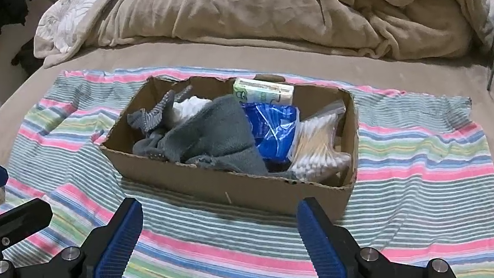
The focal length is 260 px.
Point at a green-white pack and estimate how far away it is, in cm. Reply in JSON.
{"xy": [262, 92], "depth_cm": 27.2}
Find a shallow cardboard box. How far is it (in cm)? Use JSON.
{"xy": [223, 189], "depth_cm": 24.1}
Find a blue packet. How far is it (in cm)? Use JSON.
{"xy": [273, 127], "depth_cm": 25.7}
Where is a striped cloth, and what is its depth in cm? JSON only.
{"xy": [223, 261], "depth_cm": 24.1}
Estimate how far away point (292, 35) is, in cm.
49.4
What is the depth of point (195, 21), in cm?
54.0
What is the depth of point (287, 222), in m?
0.24
